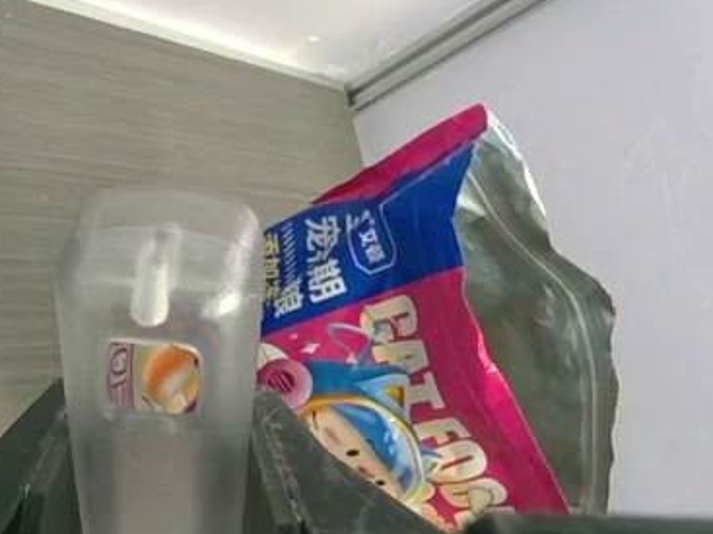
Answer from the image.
depth reading for the spot at x=325, y=243 - 47.3 centimeters
the spot at x=315, y=68 to the spot at x=566, y=445 straight line - 60.4 centimeters
the spot at x=533, y=463 camera distance - 42.6 centimeters
